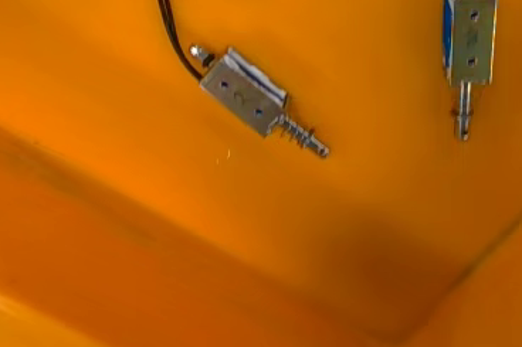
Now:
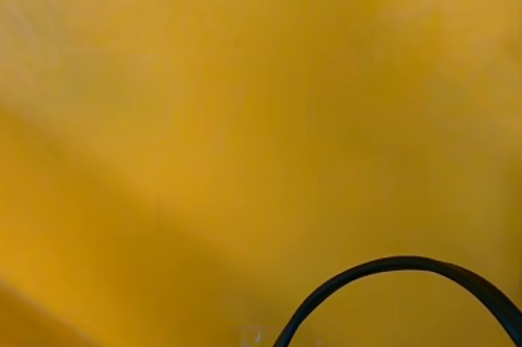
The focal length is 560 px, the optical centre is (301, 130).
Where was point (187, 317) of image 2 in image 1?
[167, 152]
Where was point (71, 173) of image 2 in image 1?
[53, 38]
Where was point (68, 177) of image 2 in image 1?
[52, 42]
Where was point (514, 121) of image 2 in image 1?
out of view
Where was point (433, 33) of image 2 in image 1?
out of view
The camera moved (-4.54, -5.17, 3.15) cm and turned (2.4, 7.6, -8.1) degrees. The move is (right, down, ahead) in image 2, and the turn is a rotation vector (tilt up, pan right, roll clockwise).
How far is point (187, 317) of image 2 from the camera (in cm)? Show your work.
In image 1: (167, 152)
Lens distortion: small
Corrected for the turn = (167, 152) rotated by (-2.4, -7.6, 8.1) degrees = (82, 152)
Parallax in y = 152 - 317 = -165 px
Pixels from centre = 152 - 130 = 22 px
Depth = (focal length * move down - pixels from centre * move ahead) / parallax = (560 * (-5.17) - 22 * 3.15) / (-165) = (-2895.2 - 69.3) / (-165) = -2964.5 / (-165) = 18.0 cm
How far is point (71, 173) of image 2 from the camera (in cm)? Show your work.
In image 1: (53, 38)
Lens distortion: small
Corrected for the turn = (53, 38) rotated by (-2.4, -7.6, 8.1) degrees = (-24, 15)
Parallax in y = 15 - 173 = -158 px
Pixels from centre = 15 - 130 = -115 px
Depth = (focal length * move down - pixels from centre * move ahead) / parallax = (560 * (-5.17) - (-115) * 3.15) / (-158) = (-2895.2 - (-362.25)) / (-158) = -2532.95 / (-158) = 16.0 cm
